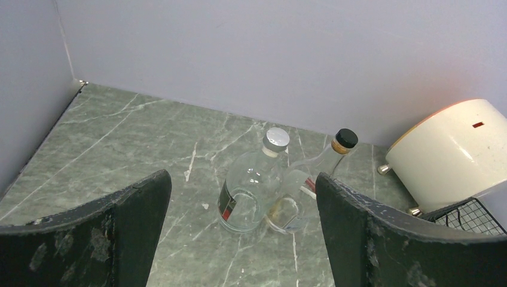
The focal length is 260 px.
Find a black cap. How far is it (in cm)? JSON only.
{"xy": [345, 137], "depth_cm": 34.2}
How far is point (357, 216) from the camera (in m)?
0.09
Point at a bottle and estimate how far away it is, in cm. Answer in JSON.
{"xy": [247, 197], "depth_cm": 40.0}
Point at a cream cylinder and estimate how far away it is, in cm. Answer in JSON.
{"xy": [446, 158], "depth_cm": 50.9}
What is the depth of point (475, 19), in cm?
49.3
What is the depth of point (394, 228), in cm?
6.9
